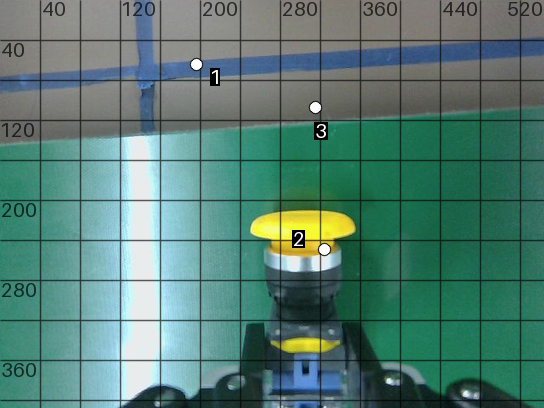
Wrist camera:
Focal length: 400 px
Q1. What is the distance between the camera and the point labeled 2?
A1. 14.6 cm

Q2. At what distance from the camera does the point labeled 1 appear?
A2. 23.8 cm

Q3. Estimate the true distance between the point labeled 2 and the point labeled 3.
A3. 11.6 cm

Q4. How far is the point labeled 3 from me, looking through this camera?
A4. 23.5 cm

